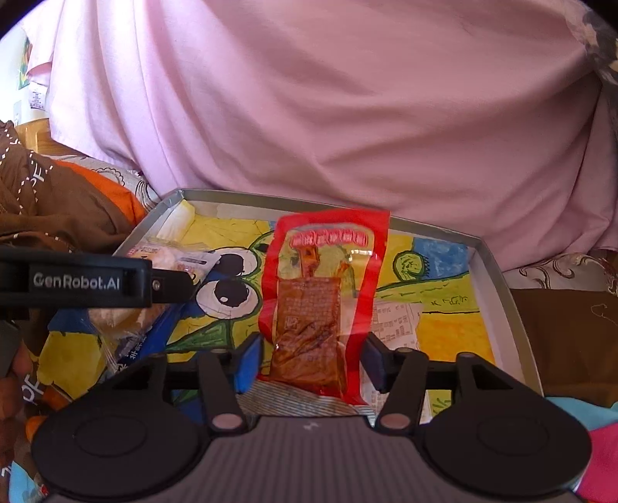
Question: How far off is the point at x=520, y=130 from whoever took this picture? I need it in millimetres. Digits only.
Answer: 223

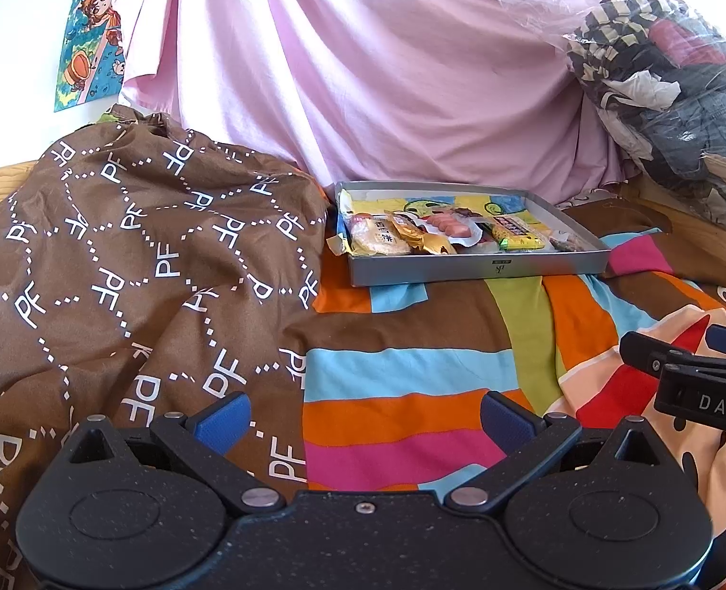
Question: How far off is the point at x=291, y=97 from whoever took this picture? I need it in millimetres. Digits only.
Answer: 485

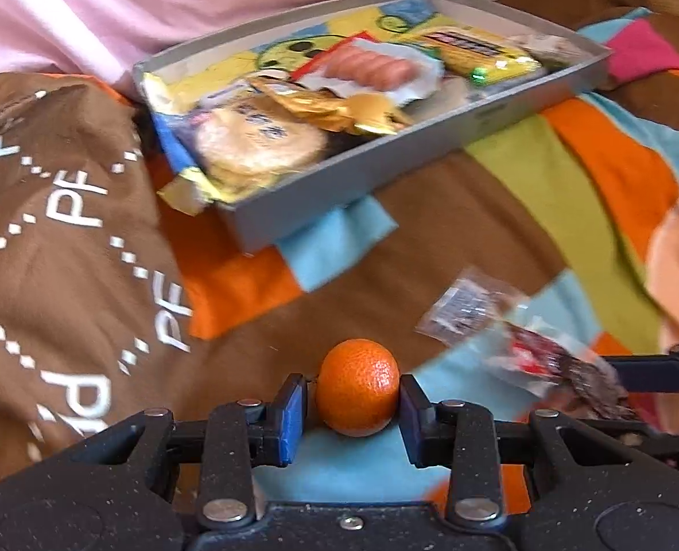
Question: How far off is the point at x=442, y=196 from whoever took this picture? I need it in millimetres. Digits only.
Answer: 233

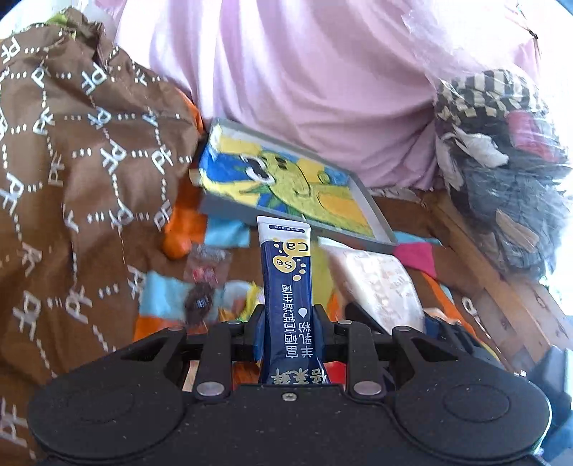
Question: How far off is the point at x=149, y=177 from whoever took this picture? I need it in millimetres. Digits only.
Answer: 263

